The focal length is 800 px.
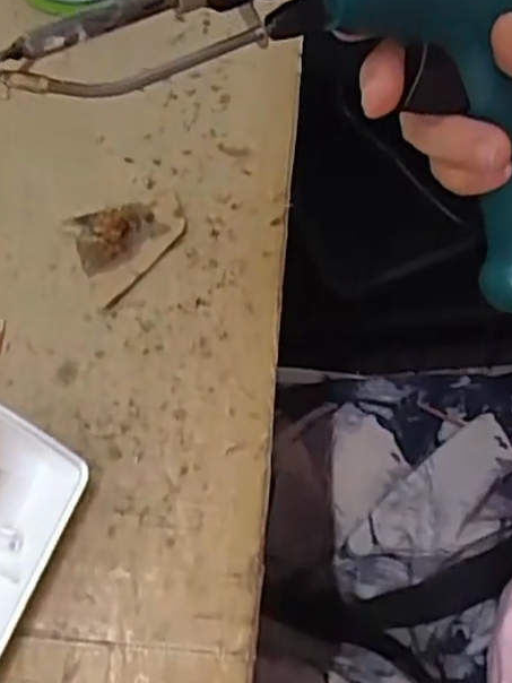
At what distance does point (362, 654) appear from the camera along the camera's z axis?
494mm

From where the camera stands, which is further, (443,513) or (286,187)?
(443,513)

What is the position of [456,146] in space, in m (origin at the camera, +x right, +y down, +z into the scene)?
(0.069, -0.068, 0.274)

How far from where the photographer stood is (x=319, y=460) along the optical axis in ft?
1.581

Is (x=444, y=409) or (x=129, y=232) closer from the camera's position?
(x=129, y=232)

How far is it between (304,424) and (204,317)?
18.6cm

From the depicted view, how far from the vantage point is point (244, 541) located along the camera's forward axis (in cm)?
28.6

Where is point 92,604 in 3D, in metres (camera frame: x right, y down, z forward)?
(-0.056, 0.090, 0.275)

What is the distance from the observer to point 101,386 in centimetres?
31.0

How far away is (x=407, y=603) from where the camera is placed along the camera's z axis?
0.467m

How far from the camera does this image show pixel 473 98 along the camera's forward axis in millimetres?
274

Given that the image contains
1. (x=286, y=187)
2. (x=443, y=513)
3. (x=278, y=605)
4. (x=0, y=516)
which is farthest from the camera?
(x=278, y=605)

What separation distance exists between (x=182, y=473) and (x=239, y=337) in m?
0.060

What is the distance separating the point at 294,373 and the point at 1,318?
0.837 feet

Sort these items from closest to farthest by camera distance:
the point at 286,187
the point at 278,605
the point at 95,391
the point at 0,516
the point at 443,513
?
the point at 0,516 → the point at 95,391 → the point at 286,187 → the point at 443,513 → the point at 278,605

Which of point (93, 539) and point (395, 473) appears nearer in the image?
point (93, 539)

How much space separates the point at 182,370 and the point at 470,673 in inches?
9.72

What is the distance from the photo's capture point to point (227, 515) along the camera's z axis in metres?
0.289

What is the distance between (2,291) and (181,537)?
0.125 metres

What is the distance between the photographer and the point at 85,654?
10.58 inches

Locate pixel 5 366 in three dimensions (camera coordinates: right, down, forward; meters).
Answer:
(-0.098, 0.010, 0.313)

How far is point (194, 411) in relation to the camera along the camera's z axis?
0.305 meters

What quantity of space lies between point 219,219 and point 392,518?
0.736ft
